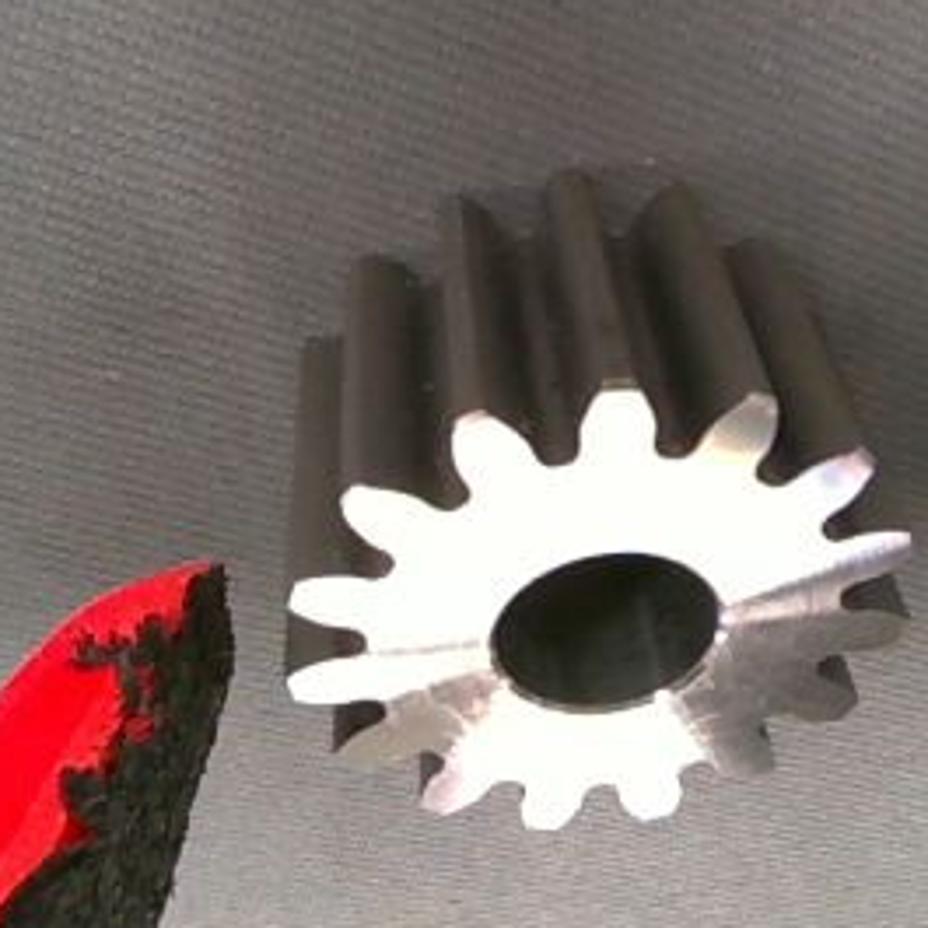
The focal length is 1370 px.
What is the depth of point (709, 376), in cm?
8.4
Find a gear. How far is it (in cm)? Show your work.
Position in the image: (691, 604)
Opposite edges: (593, 787), (608, 230)
Size in the image = √((608 - 593)² + (787 - 230)²) = 557 px
Physical size ≈ 4.0 cm
Distance = focal length × physical size / size in the image = 1370 × 4.0 / 557 = 9.8 cm
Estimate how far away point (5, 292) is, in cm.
9.8
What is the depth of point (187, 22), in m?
0.09
